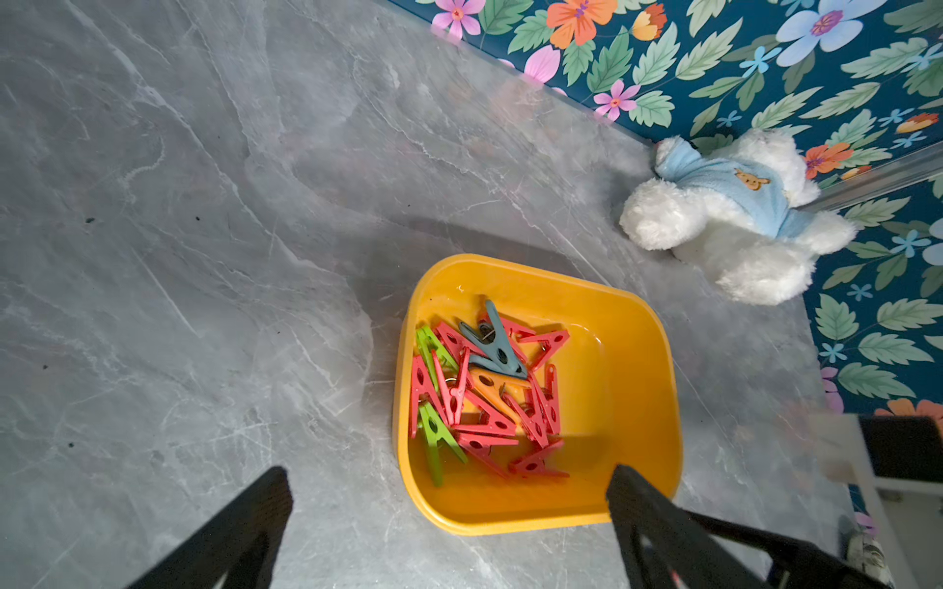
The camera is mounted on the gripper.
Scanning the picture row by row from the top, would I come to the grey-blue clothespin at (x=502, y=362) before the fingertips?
Yes.

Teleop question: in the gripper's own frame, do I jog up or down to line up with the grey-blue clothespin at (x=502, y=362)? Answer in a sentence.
It's down.

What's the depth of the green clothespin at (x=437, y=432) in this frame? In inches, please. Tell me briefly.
Roughly 9.7 inches.

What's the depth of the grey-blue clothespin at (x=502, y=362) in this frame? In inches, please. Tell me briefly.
Roughly 10.9 inches.

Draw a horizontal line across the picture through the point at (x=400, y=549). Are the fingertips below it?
No.

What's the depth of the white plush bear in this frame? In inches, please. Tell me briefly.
Roughly 15.2 inches.

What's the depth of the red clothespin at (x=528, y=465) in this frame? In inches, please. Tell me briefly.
Roughly 11.0 inches.

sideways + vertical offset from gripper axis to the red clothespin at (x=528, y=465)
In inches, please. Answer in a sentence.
To center the red clothespin at (x=528, y=465) on the tool axis, the gripper moves 2.4 inches to the right and 6.3 inches down.

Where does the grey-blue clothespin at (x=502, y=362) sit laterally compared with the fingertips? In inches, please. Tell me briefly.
Probably 1.5 inches to the right.

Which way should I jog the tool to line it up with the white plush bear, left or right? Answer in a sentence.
The answer is right.

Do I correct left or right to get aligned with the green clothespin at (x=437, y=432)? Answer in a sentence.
I'm going with left.

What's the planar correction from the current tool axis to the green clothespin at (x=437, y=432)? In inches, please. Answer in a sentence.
Move 0.6 inches to the left and 4.3 inches down.

